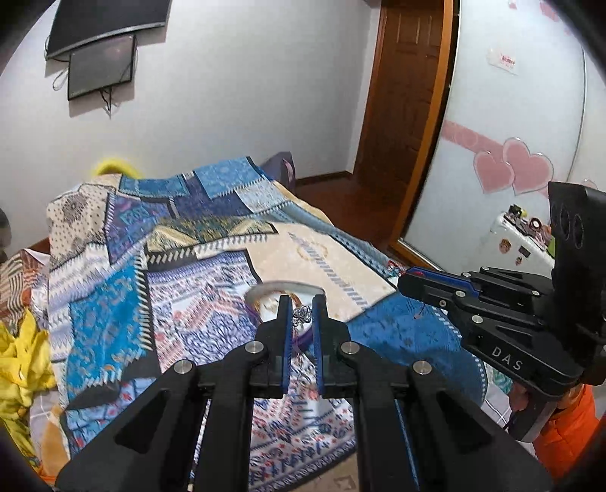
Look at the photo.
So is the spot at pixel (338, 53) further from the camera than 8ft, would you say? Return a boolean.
false
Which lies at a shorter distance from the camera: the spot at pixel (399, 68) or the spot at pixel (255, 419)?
the spot at pixel (255, 419)
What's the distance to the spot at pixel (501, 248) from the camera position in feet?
2.0ft
